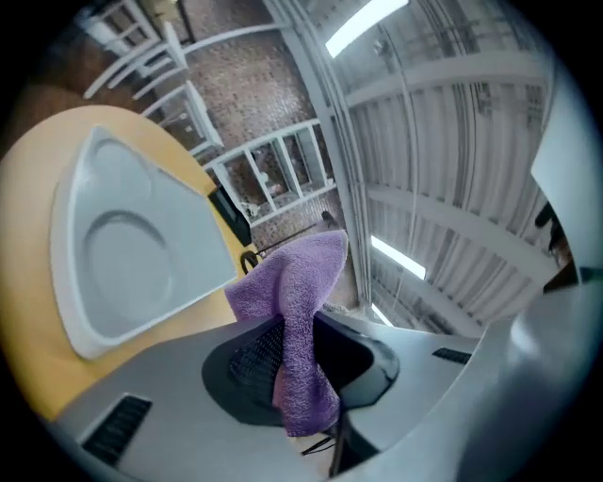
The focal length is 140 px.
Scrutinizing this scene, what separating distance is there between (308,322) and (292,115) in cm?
274.6

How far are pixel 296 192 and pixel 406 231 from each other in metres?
2.09

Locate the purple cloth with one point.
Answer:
(296, 281)

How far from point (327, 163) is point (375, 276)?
3611 mm

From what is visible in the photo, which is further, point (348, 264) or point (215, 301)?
point (348, 264)

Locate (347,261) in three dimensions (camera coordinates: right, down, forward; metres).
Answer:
(1.278, 0.623, 3.833)

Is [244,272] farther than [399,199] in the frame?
No

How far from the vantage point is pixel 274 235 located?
2739mm

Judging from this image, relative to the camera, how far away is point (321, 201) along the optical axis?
2.76 m

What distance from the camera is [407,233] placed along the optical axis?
7.435 feet

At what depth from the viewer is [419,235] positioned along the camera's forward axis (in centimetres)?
202.6

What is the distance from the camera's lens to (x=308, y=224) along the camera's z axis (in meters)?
2.89

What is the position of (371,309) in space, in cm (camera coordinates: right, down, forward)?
(244.8, 245.2, 437.0)

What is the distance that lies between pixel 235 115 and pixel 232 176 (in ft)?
3.16

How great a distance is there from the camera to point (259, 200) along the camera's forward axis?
91.69 inches

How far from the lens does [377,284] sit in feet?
13.09

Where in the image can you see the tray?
(123, 253)

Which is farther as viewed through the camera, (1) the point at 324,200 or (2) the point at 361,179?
(1) the point at 324,200

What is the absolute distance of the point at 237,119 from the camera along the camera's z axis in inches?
65.55
